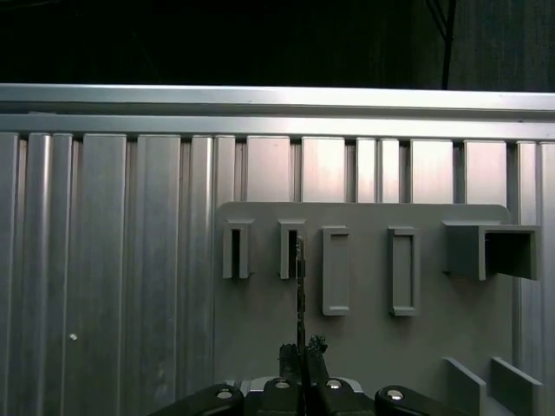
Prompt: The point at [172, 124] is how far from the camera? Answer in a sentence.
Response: The distance between the lens and the point at [172, 124] is 24.8 centimeters.

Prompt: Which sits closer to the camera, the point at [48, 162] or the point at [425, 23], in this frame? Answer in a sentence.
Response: In the depth comparison of the point at [48, 162] and the point at [425, 23], the closer one is the point at [48, 162].

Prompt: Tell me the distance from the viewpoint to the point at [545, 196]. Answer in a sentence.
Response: The distance from the camera to the point at [545, 196] is 24.9 centimeters.

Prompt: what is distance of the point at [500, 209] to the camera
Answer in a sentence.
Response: From where the picture was taken, the point at [500, 209] is about 24.4 centimeters away.

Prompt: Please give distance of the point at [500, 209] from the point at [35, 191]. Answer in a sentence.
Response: The segment joining the point at [500, 209] and the point at [35, 191] has a length of 33.5 centimeters.

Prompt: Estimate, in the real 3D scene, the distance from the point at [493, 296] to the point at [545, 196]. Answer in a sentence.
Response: As the crow flies, the point at [493, 296] to the point at [545, 196] is 8.4 centimeters.

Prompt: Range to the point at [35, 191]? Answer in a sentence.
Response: From the look of it, the point at [35, 191] is 24.6 centimeters from the camera.

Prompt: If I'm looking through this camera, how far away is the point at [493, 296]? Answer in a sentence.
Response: From the look of it, the point at [493, 296] is 24.0 centimeters from the camera.

